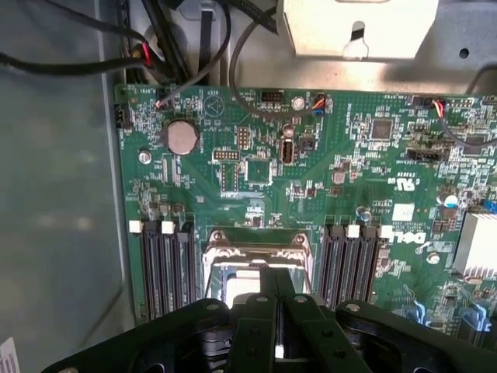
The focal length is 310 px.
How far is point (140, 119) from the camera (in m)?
0.187
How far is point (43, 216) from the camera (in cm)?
12.9
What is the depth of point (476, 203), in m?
0.196
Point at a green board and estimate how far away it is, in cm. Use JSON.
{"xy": [234, 186], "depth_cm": 19.7}
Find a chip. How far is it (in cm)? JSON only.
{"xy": [382, 126], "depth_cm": 18.2}
